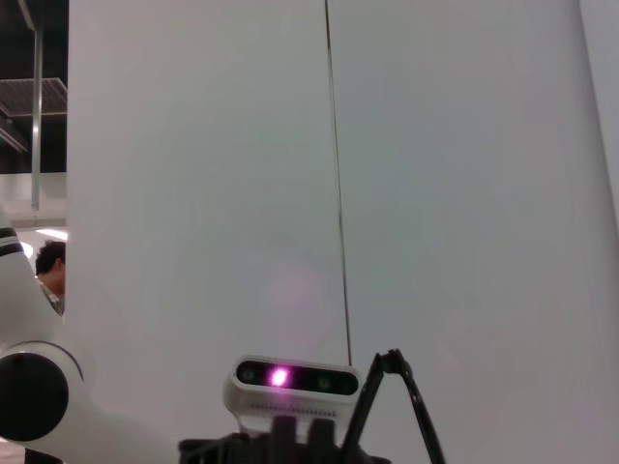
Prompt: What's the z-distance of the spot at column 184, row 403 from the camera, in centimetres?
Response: Estimated at 78.0 cm.

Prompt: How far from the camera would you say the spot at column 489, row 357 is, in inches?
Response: Close to 30.5 in.

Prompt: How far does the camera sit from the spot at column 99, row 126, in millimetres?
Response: About 856 mm.

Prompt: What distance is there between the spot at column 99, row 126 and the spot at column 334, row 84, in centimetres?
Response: My estimate is 34.6 cm.

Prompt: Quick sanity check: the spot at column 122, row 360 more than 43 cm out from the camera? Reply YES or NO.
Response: YES

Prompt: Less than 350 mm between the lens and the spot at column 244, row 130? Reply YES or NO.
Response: NO

